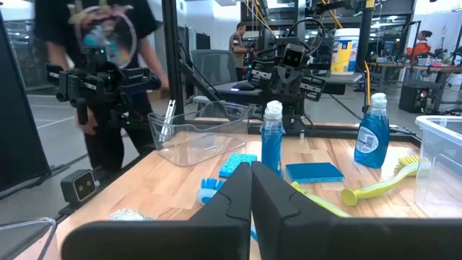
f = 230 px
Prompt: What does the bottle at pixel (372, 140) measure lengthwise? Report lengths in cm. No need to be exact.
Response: 17 cm

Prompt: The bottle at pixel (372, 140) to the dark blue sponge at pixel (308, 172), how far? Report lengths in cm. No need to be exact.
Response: 17 cm

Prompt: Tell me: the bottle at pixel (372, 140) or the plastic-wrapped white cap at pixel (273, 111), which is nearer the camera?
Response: The plastic-wrapped white cap

